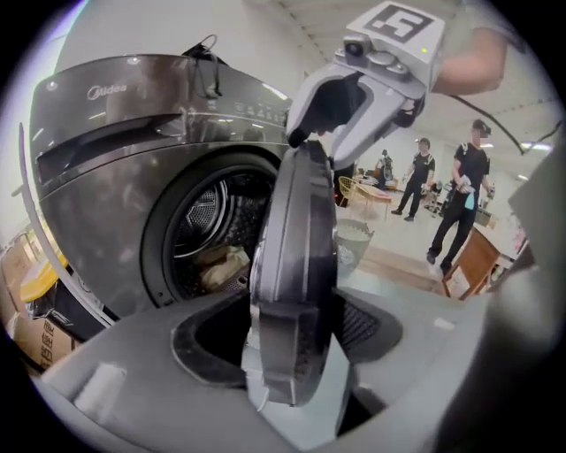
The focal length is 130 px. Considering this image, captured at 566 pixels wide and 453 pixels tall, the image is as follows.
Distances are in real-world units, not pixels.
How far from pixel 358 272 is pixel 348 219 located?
0.501 metres

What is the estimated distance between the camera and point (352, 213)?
7.744 feet

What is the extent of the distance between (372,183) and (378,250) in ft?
11.878

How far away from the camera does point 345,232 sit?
39.54 inches

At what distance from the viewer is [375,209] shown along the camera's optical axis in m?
2.323

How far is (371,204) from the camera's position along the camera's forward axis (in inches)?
90.40

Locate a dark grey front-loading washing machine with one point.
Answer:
(133, 151)

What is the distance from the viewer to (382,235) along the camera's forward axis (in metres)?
1.690

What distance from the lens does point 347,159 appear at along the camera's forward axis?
0.342 ft

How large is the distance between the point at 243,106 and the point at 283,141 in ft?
0.467

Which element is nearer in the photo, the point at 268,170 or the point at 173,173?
the point at 173,173

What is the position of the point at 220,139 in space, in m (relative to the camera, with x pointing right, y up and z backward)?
(-0.103, 0.137, -0.176)

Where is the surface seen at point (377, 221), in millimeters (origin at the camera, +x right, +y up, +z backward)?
(1595, 78, -2060)

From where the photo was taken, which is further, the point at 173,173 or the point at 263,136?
the point at 263,136

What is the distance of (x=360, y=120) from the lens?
0.086m

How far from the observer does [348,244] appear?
2.944ft

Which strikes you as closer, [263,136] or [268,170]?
[263,136]

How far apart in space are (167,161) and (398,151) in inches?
229.09
